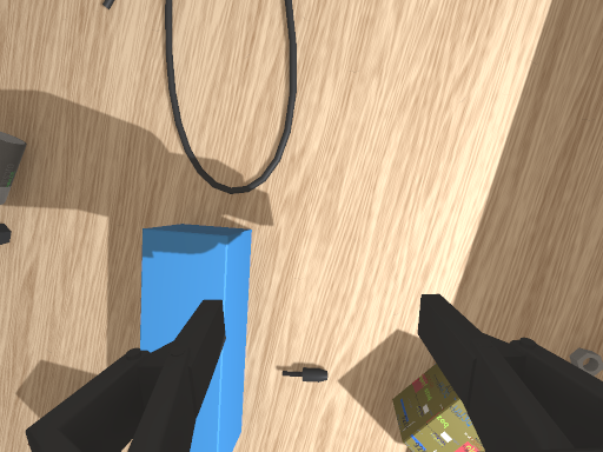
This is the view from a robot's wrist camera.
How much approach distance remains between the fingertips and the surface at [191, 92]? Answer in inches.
About 6.1 in
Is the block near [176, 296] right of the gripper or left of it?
Left
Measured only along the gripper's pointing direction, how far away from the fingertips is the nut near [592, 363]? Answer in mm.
About 60 mm
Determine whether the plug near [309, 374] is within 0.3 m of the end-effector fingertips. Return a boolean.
True
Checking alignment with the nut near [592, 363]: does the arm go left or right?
Right
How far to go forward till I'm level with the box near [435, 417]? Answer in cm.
About 3.2 cm
